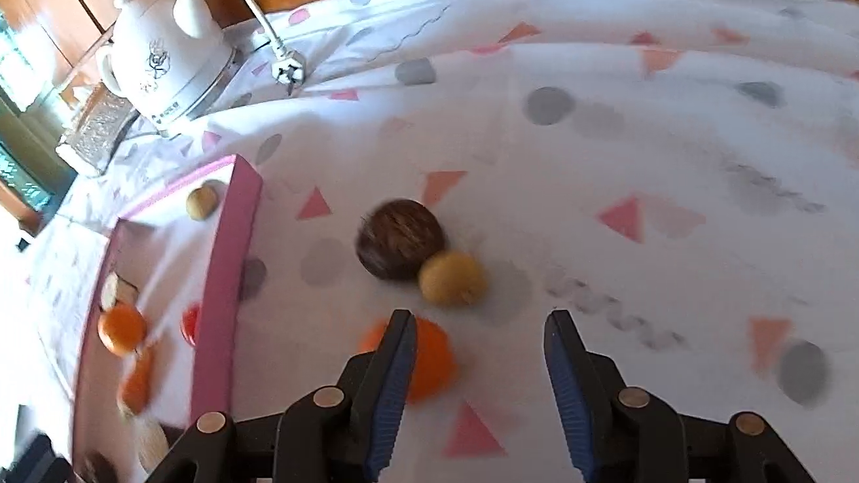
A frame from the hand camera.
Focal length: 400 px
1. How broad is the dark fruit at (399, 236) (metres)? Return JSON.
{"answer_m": 0.042}
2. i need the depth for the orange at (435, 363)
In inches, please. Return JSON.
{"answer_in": 5.8}
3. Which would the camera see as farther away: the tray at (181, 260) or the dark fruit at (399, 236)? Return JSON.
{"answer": "tray"}
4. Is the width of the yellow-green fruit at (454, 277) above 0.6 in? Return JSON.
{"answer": true}
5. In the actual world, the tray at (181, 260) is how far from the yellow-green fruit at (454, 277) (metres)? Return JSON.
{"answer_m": 0.230}
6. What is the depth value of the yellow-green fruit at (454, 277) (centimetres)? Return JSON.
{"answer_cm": 17.3}
